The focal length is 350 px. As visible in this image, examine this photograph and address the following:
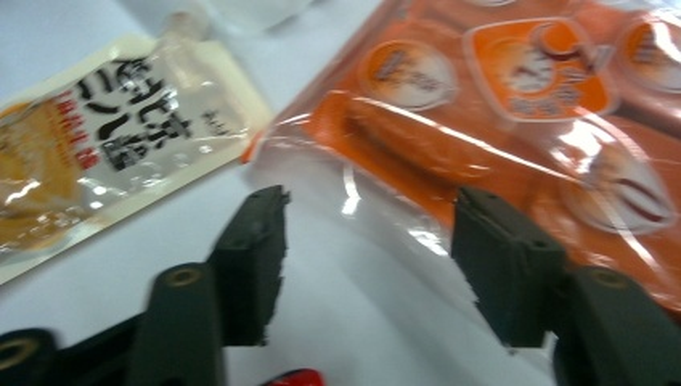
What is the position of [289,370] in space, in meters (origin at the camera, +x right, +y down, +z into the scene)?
(-0.018, 0.064, 0.126)

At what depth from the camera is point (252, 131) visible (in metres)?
0.159

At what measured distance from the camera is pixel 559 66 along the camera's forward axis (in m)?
0.138

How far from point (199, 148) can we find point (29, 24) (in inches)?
5.83

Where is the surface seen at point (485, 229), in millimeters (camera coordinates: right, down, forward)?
(33, 8, 79)

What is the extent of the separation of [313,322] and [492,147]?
92 mm

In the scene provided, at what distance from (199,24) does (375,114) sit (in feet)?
0.366

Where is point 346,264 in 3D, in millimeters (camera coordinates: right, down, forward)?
(3, 29, 139)

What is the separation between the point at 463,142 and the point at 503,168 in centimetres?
1.7

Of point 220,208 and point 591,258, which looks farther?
point 220,208

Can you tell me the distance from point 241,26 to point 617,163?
18.4cm

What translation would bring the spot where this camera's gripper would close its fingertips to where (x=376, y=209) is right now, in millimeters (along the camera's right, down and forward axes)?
(7, 1, 35)

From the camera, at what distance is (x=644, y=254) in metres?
0.111

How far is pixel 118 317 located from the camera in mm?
135

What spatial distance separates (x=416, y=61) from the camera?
0.139 metres

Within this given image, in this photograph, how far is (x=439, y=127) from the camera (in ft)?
0.419

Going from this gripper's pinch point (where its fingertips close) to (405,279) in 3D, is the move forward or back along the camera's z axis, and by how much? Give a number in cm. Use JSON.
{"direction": "forward", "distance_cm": 2.3}

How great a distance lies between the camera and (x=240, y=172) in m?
0.157

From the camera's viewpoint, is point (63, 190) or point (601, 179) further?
point (63, 190)

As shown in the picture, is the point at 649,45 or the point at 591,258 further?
the point at 649,45

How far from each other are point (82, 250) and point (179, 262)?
0.141 feet

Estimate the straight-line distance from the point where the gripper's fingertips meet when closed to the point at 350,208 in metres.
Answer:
0.036

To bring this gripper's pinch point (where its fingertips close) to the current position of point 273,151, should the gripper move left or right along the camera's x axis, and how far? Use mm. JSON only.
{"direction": "left", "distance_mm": 39}

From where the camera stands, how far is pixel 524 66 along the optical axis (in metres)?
0.138

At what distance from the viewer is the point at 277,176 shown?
0.155m
